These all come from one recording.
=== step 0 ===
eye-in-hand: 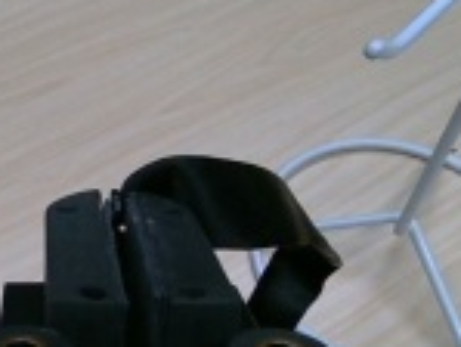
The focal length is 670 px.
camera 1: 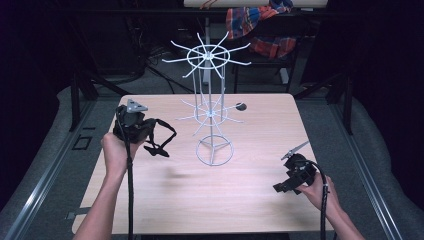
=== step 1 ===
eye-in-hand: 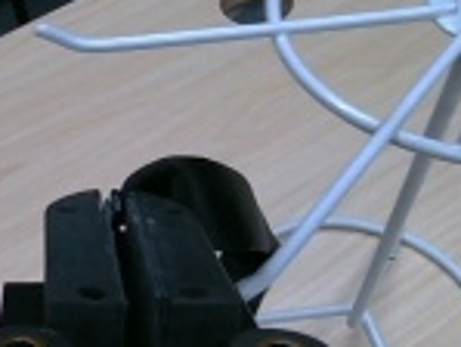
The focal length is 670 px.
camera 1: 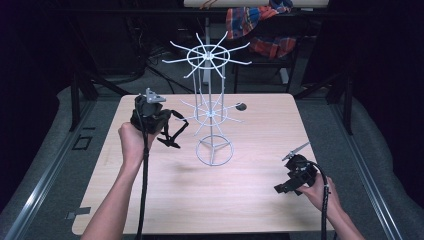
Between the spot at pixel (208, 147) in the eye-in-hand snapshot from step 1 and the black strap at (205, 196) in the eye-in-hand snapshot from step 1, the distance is 289 mm.
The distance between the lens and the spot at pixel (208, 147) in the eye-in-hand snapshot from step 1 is 420 mm.
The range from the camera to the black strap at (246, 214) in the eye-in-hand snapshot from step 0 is 129 mm.
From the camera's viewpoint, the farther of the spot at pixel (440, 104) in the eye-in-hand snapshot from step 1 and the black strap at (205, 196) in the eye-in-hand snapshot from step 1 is the spot at pixel (440, 104) in the eye-in-hand snapshot from step 1.
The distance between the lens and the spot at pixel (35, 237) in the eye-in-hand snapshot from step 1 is 373 mm.
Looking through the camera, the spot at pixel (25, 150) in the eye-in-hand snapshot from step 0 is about 383 mm away.
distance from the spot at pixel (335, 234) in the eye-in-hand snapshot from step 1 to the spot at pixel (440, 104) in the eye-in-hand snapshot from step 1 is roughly 184 mm
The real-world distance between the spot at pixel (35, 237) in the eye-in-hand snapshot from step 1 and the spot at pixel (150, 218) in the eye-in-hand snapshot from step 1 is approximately 280 mm.
